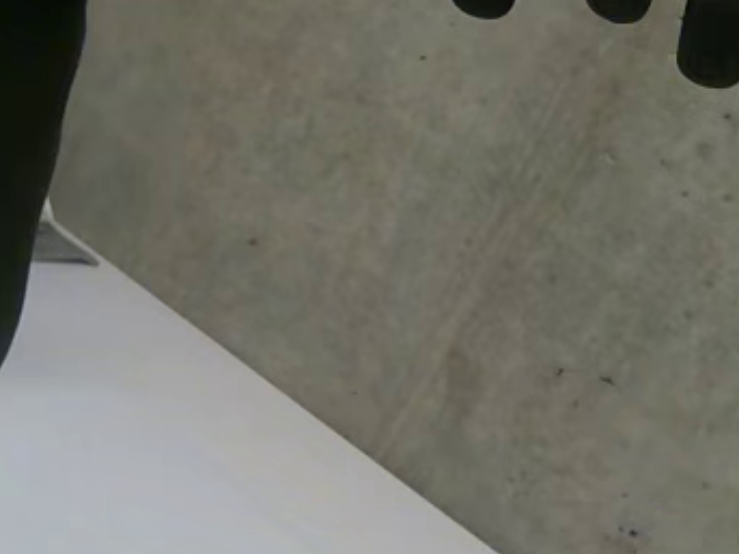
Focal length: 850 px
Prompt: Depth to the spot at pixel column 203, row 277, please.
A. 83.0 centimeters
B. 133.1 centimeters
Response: A. 83.0 centimeters

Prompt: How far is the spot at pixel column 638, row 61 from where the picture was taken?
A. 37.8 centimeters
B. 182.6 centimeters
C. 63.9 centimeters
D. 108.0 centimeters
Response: C. 63.9 centimeters

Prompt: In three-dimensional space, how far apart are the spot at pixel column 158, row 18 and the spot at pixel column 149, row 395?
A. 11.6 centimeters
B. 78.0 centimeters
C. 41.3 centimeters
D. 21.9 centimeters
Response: C. 41.3 centimeters

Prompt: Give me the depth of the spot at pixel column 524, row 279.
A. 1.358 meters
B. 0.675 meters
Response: B. 0.675 meters

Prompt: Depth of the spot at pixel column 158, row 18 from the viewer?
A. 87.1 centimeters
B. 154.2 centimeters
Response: A. 87.1 centimeters

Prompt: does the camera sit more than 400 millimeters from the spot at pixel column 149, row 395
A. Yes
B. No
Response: A. Yes

